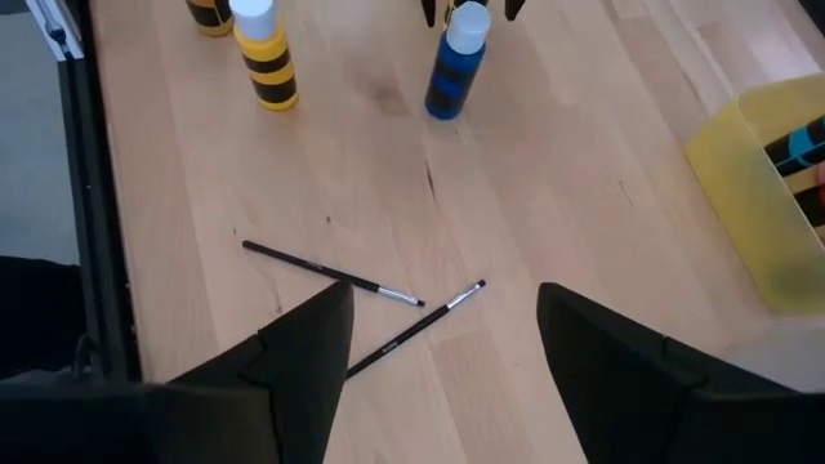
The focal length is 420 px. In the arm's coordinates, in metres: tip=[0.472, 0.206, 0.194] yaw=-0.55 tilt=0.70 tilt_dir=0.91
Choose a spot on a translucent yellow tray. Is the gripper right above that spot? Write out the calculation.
Translucent yellow tray: pixel (777, 244)
Going straight down, the gripper lands at: (401, 346)
Offset right in the picture ≈ 0.290 m
Offset up in the picture ≈ 0.074 m
Picture right, in the arm's axes = (cos(yaw), sin(yaw)) = (cos(-0.55), sin(-0.55)) = (0.853, -0.523)
Picture up, in the arm's axes = (-sin(yaw), cos(yaw)) = (0.523, 0.853)
Move = offset right · picture right + offset up · picture up = 0.290 · (0.853, -0.523) + 0.074 · (0.523, 0.853) = (0.286, -0.089) m
Goal = tip + move = (0.472, 0.206) + (0.286, -0.089) = (0.758, 0.117) m
Distance to move = √(0.286² + (-0.089)²) = 0.300 m
Lined up (within 0.02 m)? 0.300 ≥ 0.02, so no
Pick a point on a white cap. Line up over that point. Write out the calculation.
White cap: pixel (468, 27)
Going straight down, the gripper lands at: (401, 346)
Offset right in the picture ≈ 0.038 m
Offset up in the picture ≈ 0.198 m
Picture right, in the arm's axes = (cos(yaw), sin(yaw)) = (cos(-0.55), sin(-0.55)) = (0.853, -0.523)
Picture up, in the arm's axes = (-sin(yaw), cos(yaw)) = (0.523, 0.853)
Move = offset right · picture right + offset up · picture up = 0.038 · (0.853, -0.523) + 0.198 · (0.523, 0.853) = (0.136, 0.149) m
Goal = tip + move = (0.472, 0.206) + (0.136, 0.149) = (0.608, 0.355) m
Distance to move = √(0.136² + 0.149²) = 0.202 m
Lined up before moving (within 0.02 m)? 0.202 ≥ 0.02, so no
